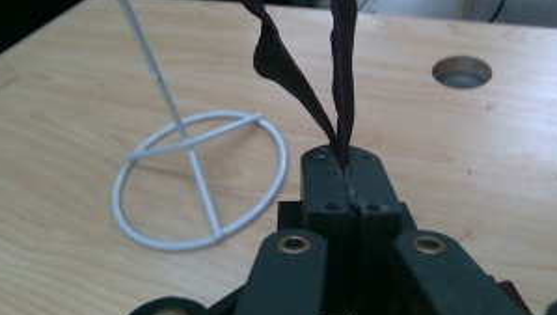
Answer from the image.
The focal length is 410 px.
| range delta pixel column 231, row 101 minus pixel column 446, row 191 | 11.5 cm |
| range delta pixel column 122, row 99 minus pixel column 151, row 196 | 10.2 cm |
| pixel column 60, row 267 depth (from camera) | 28.3 cm |
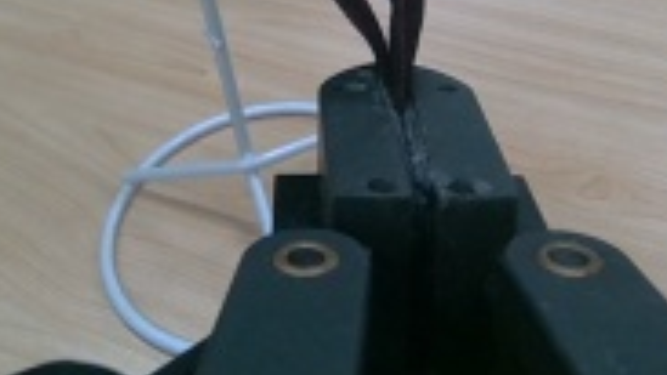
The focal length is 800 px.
| range delta pixel column 533, row 60 minus pixel column 399, row 227 | 30.0 cm |
| pixel column 428, row 56 depth (from camera) | 39.4 cm |
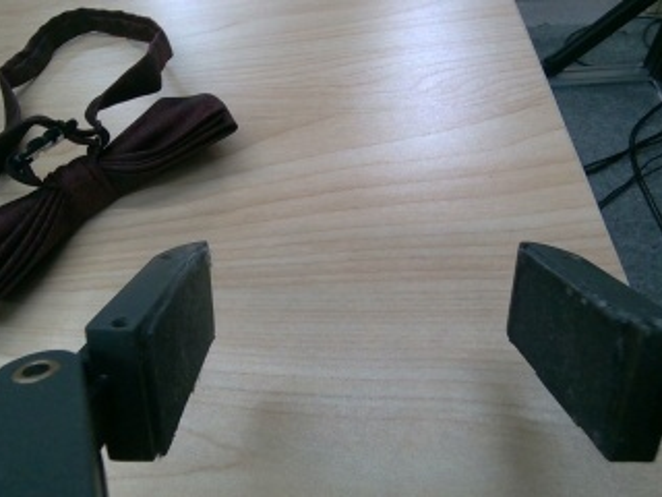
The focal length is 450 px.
| range delta pixel column 234, row 104 minus pixel column 75, row 377 | 14.5 cm |
| pixel column 468, row 386 depth (from camera) | 11.3 cm |
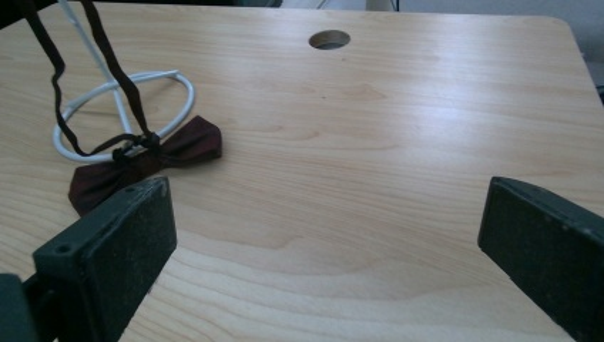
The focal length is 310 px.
| range delta pixel column 134, row 32 minus pixel column 36, row 130 | 13.8 cm |
| pixel column 44, row 200 depth (from camera) | 24.1 cm |
